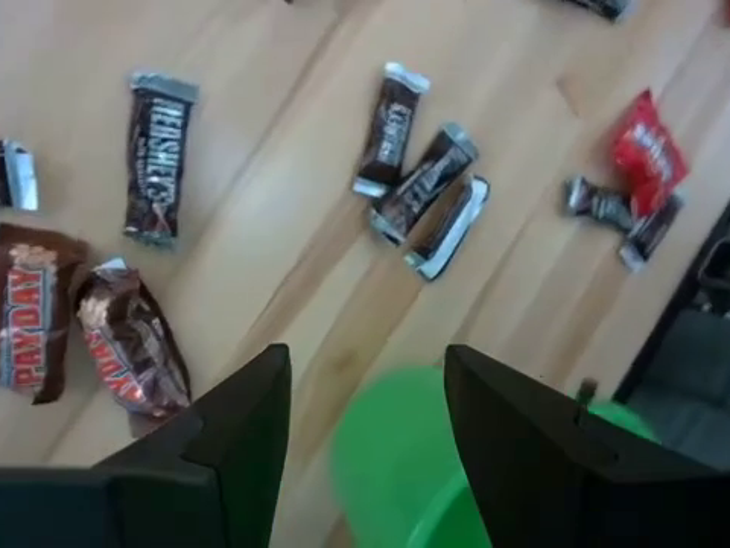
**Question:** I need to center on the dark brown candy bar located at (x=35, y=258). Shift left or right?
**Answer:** Left

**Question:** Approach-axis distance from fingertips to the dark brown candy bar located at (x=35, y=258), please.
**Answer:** 11.7 centimetres

